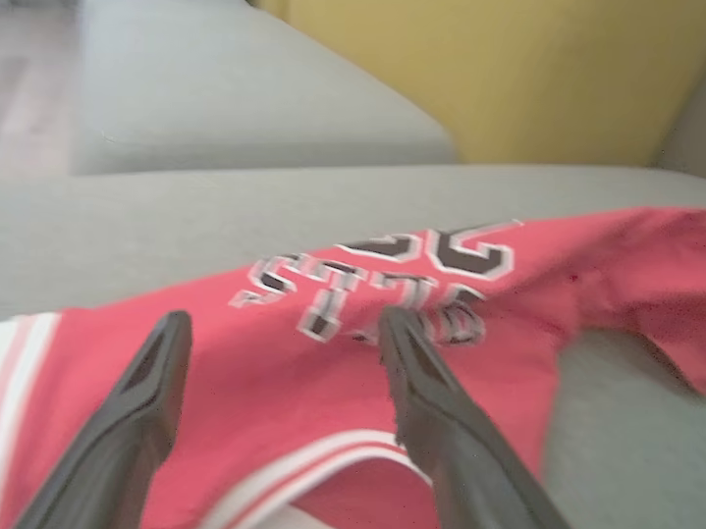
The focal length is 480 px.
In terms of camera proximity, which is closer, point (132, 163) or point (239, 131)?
point (132, 163)

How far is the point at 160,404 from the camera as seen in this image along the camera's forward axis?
75 millimetres

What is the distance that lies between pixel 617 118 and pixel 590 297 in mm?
603

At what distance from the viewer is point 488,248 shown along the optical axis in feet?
0.83

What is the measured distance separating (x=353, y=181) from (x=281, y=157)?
0.678ft

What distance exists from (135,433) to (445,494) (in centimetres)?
4.9

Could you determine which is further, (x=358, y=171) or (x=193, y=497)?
(x=358, y=171)

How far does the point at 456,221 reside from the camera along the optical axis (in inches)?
16.08

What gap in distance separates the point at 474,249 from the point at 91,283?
21.7cm

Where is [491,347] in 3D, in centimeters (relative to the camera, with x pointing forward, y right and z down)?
(25.0, 6.8, 4.2)

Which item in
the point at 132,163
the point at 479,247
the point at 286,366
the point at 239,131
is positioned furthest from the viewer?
the point at 239,131

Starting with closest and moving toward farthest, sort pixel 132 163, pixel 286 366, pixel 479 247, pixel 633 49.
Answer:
pixel 286 366, pixel 479 247, pixel 132 163, pixel 633 49

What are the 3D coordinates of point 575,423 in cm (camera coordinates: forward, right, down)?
(25.9, 11.3, 8.2)

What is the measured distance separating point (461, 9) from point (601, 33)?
23.5cm

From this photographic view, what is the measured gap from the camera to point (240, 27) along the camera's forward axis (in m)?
1.09

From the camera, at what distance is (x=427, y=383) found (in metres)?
0.09

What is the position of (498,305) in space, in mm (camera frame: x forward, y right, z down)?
(256, 73, 21)

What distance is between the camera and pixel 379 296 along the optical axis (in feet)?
0.66

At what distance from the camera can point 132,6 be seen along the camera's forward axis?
1172mm

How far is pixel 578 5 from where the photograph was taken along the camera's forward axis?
66.2 centimetres

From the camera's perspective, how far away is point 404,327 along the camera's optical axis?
0.10 m

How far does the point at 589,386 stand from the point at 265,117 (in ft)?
1.72

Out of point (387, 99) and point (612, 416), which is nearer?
point (612, 416)
